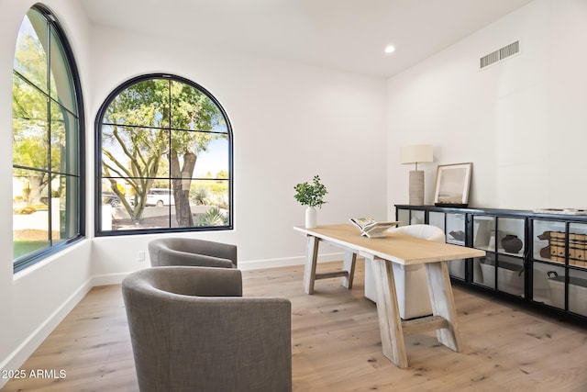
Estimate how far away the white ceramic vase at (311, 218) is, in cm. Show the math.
Opposite edges: (310, 206), (310, 228)
True size ≈ 22.8 cm
Apparent size = 228 - 206 = 22 px
Focal length ≈ 300 px
Distance from the camera = focal length * true size / apparent size = 300 * 22.8 / 22 = 310.9 cm
